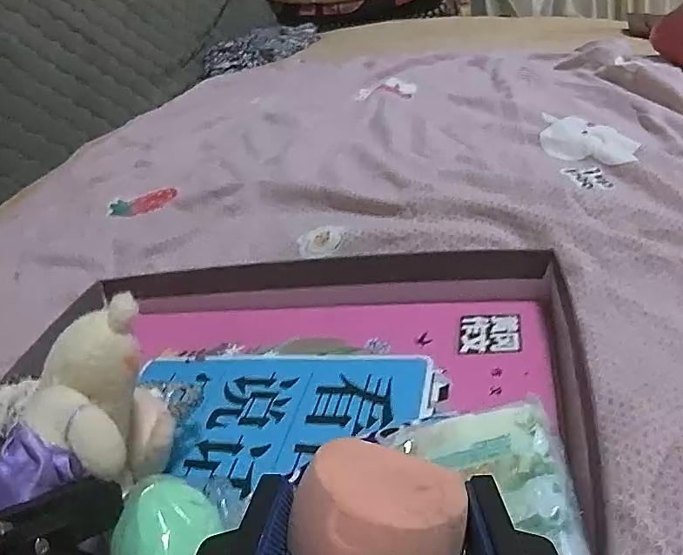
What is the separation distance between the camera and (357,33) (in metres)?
1.46

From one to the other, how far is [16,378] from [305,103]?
1.700 ft

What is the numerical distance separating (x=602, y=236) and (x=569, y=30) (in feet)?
3.52

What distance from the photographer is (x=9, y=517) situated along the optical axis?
4.65 inches

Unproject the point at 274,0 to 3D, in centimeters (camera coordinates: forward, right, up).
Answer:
(168.2, -24.3, 96.7)

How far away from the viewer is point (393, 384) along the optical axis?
0.25 meters

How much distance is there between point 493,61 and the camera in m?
0.76

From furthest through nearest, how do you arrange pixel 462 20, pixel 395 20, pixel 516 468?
pixel 395 20
pixel 462 20
pixel 516 468

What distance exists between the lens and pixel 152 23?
43.59 inches

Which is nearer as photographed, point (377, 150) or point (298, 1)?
point (377, 150)

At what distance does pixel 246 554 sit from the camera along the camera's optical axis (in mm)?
85

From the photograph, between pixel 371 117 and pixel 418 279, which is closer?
pixel 418 279

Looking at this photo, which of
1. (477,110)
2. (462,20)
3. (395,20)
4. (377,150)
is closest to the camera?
(377,150)

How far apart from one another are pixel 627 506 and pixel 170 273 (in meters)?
0.29

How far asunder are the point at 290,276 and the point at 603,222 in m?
0.20

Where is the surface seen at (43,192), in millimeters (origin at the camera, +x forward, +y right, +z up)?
(644, -404, 126)

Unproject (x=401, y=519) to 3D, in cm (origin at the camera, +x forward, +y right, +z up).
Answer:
(9.7, 1.1, -4.7)

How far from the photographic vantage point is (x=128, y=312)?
0.584 ft

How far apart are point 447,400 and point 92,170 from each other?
1.983 ft

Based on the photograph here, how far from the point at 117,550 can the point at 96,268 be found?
0.32 metres

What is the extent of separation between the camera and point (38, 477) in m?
0.14

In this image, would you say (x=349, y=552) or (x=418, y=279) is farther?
(x=418, y=279)

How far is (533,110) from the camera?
524 millimetres
